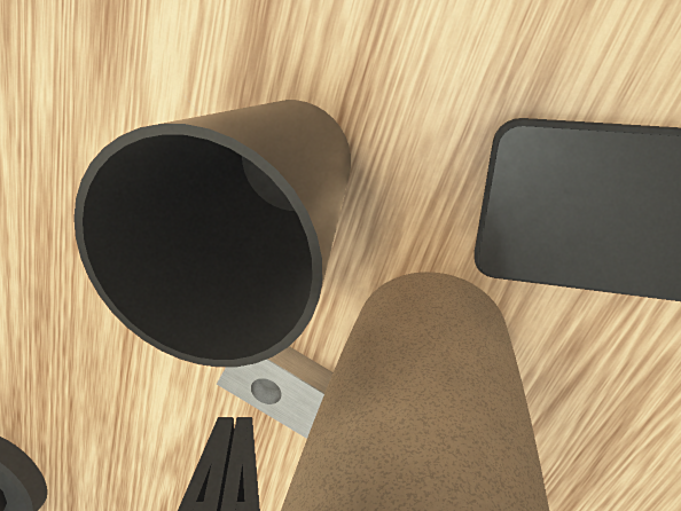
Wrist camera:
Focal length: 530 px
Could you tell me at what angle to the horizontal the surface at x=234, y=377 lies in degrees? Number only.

0

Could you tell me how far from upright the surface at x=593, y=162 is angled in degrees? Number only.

90

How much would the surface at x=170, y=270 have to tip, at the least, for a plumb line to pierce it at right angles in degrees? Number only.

84

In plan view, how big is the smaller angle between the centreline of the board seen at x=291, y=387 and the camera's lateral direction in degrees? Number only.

29

